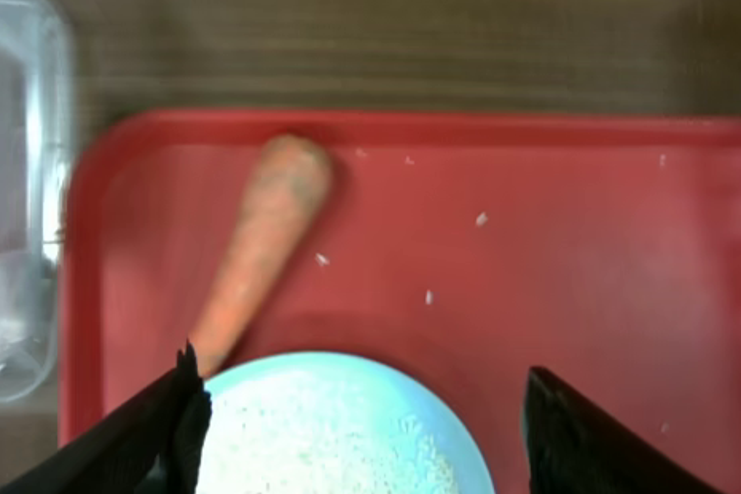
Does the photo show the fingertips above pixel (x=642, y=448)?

yes

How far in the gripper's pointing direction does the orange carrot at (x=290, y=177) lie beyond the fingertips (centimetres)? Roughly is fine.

~14 cm

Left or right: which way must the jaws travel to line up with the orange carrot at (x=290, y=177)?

left

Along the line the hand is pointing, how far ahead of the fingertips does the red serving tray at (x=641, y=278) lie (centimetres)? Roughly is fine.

~17 cm

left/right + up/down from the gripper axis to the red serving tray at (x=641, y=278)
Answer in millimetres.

right 156 mm; down 89 mm

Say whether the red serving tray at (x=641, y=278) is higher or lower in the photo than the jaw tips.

higher

